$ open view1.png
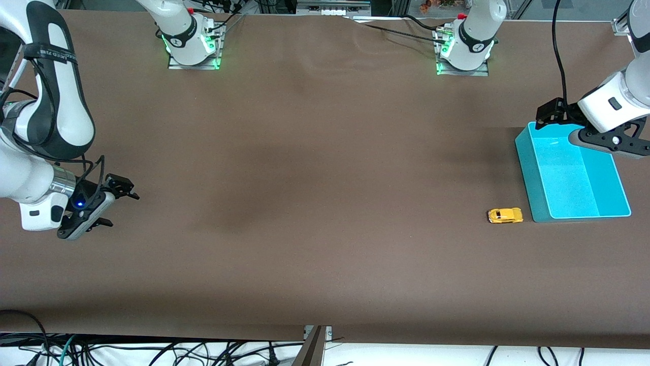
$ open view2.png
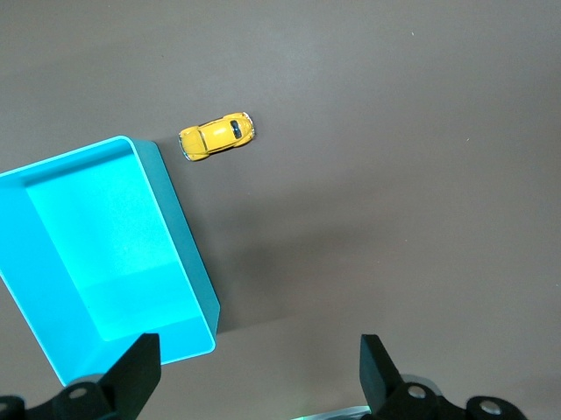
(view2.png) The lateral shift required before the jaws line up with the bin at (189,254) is 0.129 meters left.
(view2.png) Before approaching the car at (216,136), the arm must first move 0.084 meters left and 0.142 meters up.
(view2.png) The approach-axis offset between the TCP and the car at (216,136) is 0.325 meters.
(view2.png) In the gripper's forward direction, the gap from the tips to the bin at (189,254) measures 0.338 meters.
